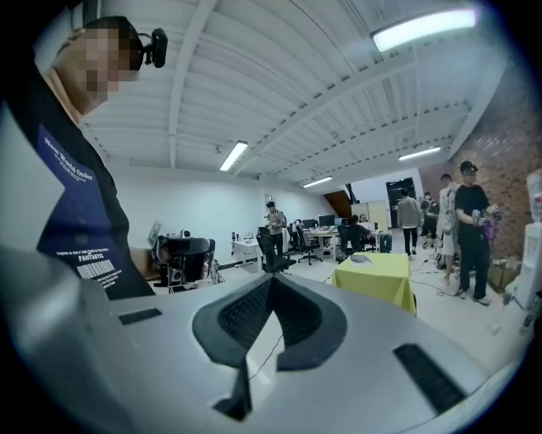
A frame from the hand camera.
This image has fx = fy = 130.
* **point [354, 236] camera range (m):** 2.50
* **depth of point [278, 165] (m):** 3.85
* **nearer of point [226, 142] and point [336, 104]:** point [336, 104]
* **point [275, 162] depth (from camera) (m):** 3.61
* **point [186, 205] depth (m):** 2.95
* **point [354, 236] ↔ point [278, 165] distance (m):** 2.89
